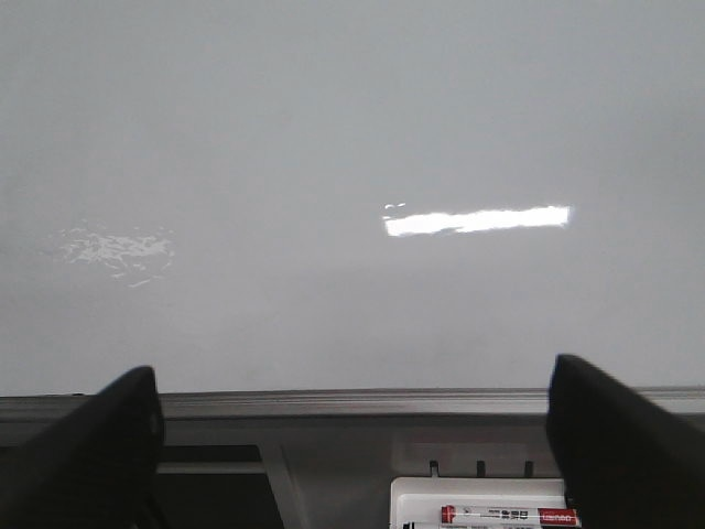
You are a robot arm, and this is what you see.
camera range to pixel [235, 38] - 39.5 centimetres
pixel [653, 346] vs pixel [674, 461] nearer - pixel [674, 461]
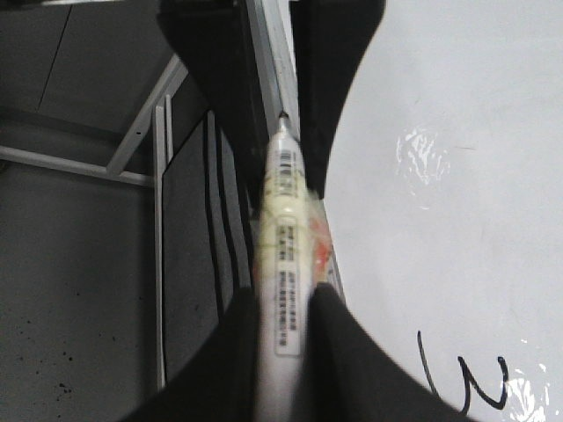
camera range to pixel [208, 401] - 6.6 centimetres
pixel [233, 385] vs pixel [290, 205] nearer - pixel [233, 385]
